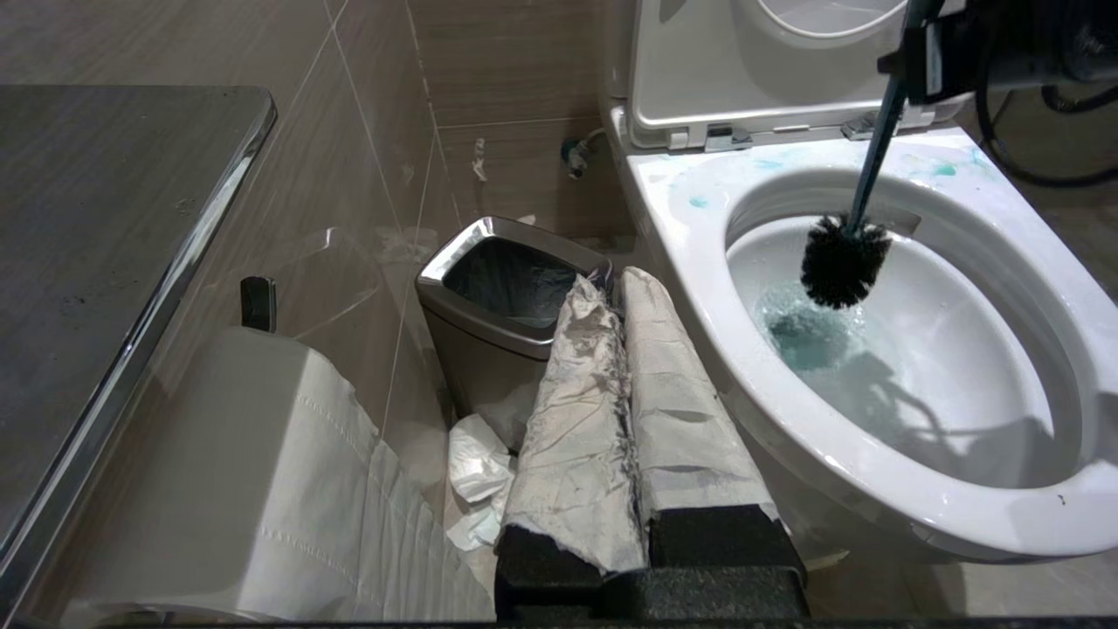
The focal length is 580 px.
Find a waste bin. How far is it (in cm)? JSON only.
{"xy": [494, 282], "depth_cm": 83.5}
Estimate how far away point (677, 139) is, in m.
0.66
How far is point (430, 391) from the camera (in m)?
0.83
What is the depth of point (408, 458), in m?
0.71
